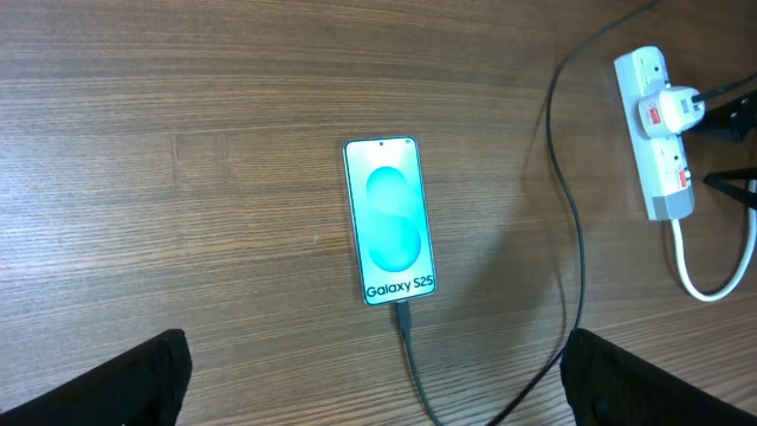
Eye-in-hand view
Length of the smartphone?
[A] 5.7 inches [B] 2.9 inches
[A] 5.7 inches

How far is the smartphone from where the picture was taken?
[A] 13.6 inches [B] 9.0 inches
[A] 13.6 inches

